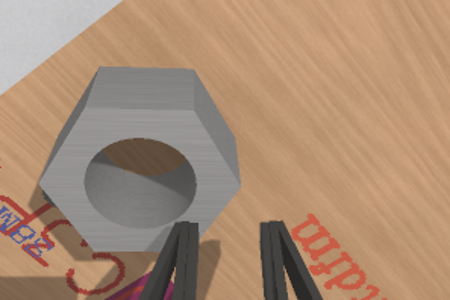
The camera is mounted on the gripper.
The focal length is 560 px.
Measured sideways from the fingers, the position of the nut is 2.4 cm left.
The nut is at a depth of 13.7 cm.
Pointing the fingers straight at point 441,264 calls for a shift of 6.3 cm right and 3.7 cm down.
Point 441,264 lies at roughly 16.5 cm from the camera.
